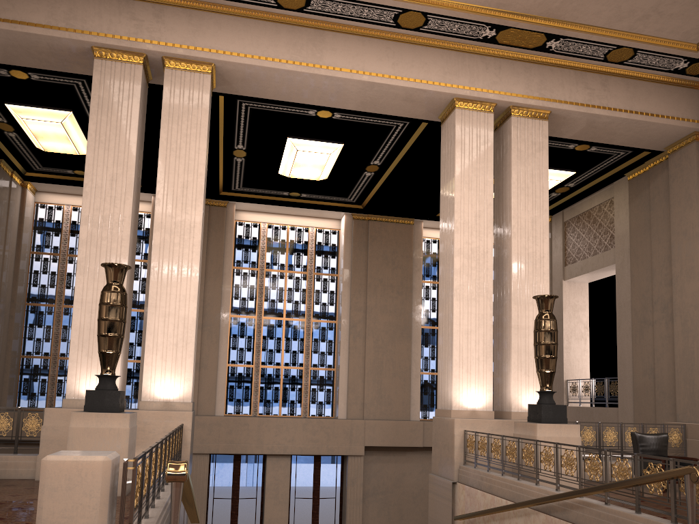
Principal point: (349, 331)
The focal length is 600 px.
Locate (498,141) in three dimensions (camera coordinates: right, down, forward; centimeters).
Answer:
(270, -344, 1091)

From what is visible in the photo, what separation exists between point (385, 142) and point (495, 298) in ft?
13.7

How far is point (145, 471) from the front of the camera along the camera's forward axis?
14.2 ft

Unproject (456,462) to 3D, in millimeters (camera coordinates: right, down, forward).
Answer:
(1644, 2031, 9255)

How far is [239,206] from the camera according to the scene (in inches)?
644

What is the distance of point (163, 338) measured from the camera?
8836 millimetres

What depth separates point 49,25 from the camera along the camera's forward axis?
8.79 m

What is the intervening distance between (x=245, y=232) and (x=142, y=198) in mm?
2820

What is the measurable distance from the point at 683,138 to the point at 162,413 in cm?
1063

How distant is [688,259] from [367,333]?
7937 millimetres

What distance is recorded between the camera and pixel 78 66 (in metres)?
9.60

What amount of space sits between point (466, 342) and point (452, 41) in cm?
506

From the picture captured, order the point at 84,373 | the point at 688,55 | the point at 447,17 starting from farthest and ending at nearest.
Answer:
the point at 688,55 > the point at 447,17 > the point at 84,373

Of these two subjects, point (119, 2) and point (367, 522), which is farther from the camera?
point (367, 522)

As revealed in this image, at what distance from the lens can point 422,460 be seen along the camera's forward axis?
657 inches

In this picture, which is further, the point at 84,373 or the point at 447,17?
the point at 447,17

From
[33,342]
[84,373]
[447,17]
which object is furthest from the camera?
[33,342]

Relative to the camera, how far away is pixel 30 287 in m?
15.4

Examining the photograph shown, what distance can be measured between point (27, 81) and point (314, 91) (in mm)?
4995

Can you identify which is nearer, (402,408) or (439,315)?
(439,315)

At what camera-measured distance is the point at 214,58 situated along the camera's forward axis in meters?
9.26

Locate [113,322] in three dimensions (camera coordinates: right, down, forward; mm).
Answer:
(-2888, -106, 7363)

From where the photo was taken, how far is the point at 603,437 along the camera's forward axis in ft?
33.7
